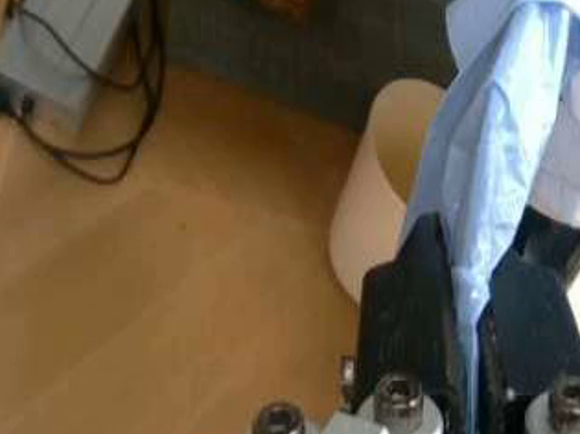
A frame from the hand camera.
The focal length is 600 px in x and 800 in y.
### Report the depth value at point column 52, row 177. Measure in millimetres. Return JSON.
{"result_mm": 995}

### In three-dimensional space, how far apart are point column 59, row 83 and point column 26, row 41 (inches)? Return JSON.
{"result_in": 2.9}

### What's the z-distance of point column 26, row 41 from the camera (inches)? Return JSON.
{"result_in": 40.7}

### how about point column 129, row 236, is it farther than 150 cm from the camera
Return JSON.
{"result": false}

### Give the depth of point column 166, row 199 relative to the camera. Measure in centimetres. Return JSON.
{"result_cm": 103.7}

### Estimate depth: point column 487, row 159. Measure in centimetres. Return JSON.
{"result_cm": 10.5}

